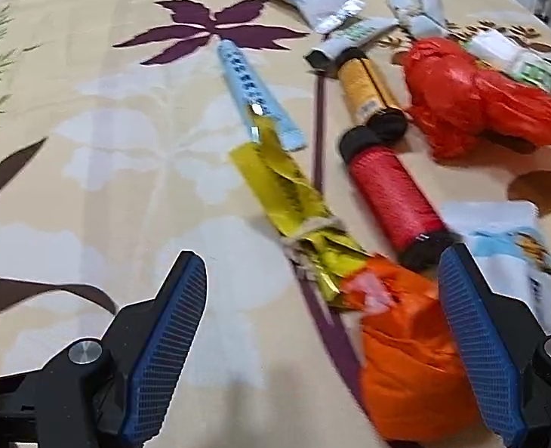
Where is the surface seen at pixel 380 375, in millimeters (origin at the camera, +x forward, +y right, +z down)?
(122, 28, 43)

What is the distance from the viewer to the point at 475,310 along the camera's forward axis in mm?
88

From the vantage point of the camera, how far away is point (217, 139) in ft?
0.754

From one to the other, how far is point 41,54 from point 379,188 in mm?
276

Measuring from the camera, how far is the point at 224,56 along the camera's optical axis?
0.253 metres

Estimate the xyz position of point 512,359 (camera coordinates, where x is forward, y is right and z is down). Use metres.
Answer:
(0.073, 0.041, 0.026)

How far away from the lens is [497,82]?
184mm

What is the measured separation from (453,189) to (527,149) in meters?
0.057

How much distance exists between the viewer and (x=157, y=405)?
7.9 cm

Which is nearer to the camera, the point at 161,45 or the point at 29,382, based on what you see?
the point at 29,382

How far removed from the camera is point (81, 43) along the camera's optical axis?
0.309 m

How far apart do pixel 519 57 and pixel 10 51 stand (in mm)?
372

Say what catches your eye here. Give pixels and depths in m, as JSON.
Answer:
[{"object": "orange plastic bag", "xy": [405, 354], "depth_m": 0.119}, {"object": "yellow wrapper", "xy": [291, 193], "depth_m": 0.176}, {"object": "blue strip", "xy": [251, 92], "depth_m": 0.237}]

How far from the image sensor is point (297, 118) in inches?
9.42

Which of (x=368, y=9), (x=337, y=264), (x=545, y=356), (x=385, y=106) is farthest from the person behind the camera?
(x=368, y=9)

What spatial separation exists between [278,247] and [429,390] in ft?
0.293

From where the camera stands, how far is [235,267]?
180mm

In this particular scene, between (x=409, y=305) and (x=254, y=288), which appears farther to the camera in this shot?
(x=254, y=288)
